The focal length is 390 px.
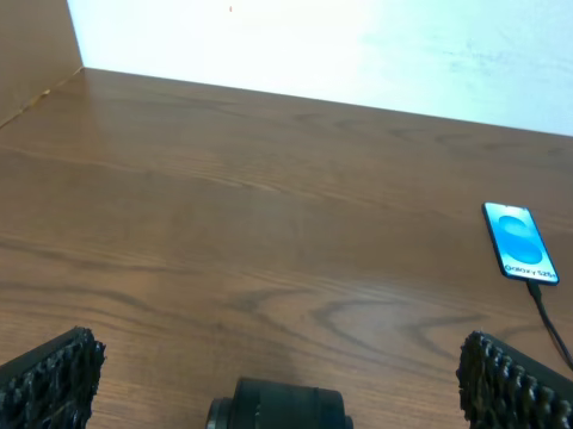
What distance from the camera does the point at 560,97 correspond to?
2.636ft

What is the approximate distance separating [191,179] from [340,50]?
42.1cm

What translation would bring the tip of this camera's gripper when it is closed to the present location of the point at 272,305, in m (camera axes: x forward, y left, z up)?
(0.372, 0.015, -0.076)

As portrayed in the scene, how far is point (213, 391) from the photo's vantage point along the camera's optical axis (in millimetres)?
388

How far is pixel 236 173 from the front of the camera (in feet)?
2.13

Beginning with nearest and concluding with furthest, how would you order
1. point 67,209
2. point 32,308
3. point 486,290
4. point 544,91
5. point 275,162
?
point 32,308, point 486,290, point 67,209, point 275,162, point 544,91

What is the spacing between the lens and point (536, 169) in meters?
0.74

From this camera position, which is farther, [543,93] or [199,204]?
[543,93]

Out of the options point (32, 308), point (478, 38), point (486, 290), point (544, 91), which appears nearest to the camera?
point (32, 308)

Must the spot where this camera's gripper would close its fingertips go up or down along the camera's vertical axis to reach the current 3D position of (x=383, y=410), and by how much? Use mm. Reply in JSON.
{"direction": "down", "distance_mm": 163}

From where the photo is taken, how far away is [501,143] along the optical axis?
80.1 centimetres

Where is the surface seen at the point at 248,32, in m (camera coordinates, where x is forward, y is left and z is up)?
(0.796, 0.078, 0.375)

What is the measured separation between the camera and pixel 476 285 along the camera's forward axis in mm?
517

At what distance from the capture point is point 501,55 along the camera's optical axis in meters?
0.76

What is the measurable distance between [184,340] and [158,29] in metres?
0.68

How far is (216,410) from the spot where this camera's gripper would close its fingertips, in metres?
0.17

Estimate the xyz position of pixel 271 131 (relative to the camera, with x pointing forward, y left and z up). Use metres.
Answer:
(0.758, 0.029, 0.162)

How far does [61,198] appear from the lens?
0.57m

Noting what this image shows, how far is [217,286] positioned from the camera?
48.1cm

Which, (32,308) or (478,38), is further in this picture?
(478,38)

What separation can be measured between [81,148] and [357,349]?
55.8 cm

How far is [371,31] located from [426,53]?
120 mm

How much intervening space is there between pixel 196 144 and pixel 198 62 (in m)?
0.26

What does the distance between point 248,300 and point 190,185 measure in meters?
0.24

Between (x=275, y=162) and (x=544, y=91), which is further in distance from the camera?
(x=544, y=91)

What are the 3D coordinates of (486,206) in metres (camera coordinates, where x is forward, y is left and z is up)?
(0.628, -0.324, 0.013)

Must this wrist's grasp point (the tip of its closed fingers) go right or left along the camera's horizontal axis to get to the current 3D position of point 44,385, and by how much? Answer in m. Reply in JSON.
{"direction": "left", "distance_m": 0.047}
